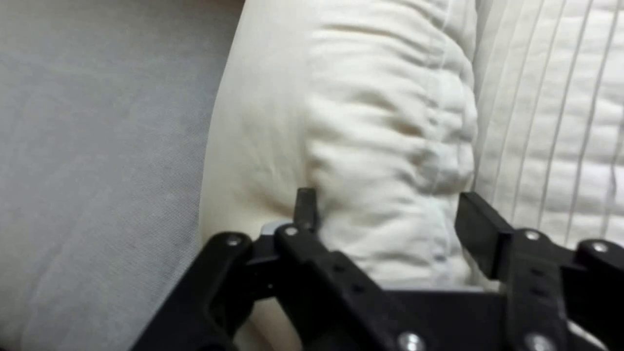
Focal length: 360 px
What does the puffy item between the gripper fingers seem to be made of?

It seems to be made of soft, wrinkled fabric.

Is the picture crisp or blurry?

Somewhat blurry

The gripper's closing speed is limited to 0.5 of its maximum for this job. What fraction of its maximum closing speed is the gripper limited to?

0.5 of its maximum

For this photo, is the spot at (492, 56) or the spot at (318, 270) closer to the camera?

Should be the spot at (318, 270).

Can you tell how far the point seen at (551, 98) is from the camera?

Roughly 19.7 cm.

Quick check: how far is the point seen at (551, 98) from the spot at (516, 126)?

Approximately 2.2 cm.

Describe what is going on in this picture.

A black gripper reaches in from the bottom edge, with its fingers around a puffy cream item that looks like a pillow or cushion. To the right is a white fabric item with stitched lines, and to the left is a plain grey surface.

Is the camera closer to the spot at (80, 164) than to the spot at (316, 75)?

no

